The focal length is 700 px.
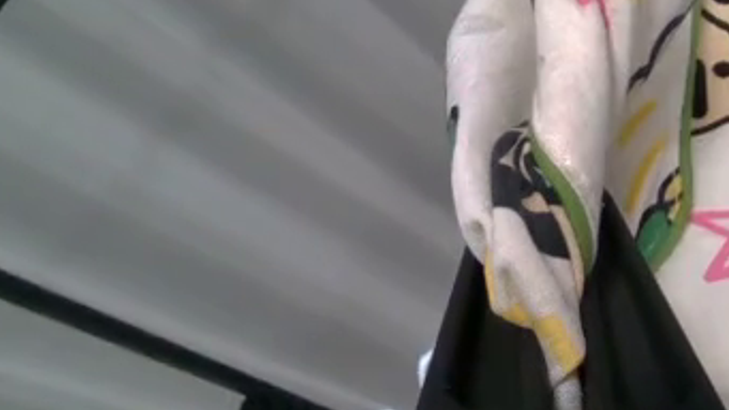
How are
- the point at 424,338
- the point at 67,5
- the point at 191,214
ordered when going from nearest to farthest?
the point at 67,5 < the point at 191,214 < the point at 424,338

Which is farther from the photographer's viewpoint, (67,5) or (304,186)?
(304,186)

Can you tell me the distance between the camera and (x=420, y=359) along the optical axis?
5.258 ft

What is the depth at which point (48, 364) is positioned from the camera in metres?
1.271

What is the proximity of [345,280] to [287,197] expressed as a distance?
0.751ft

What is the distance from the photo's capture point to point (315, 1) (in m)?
1.199

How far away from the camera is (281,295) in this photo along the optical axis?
139.7 cm

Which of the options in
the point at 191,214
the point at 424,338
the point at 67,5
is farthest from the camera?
the point at 424,338

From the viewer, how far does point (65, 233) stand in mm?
1198

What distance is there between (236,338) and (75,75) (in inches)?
21.71

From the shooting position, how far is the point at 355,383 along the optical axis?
5.000 feet

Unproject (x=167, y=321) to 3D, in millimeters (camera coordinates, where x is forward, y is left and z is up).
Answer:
(1311, 343, -209)

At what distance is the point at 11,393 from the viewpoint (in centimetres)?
126.5

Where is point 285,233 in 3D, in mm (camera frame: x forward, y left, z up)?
(1349, 142, -55)

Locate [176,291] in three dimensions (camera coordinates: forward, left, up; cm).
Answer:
(130.5, 32.6, -15.5)

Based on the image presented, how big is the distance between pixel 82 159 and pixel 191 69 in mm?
218

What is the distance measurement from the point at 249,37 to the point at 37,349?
627mm

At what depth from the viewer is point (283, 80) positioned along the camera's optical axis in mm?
1233

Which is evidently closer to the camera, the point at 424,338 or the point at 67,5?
the point at 67,5

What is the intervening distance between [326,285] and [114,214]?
1.368ft

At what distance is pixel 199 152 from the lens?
1231 millimetres

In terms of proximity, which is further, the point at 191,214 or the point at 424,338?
the point at 424,338

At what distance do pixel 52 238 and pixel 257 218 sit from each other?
0.324m
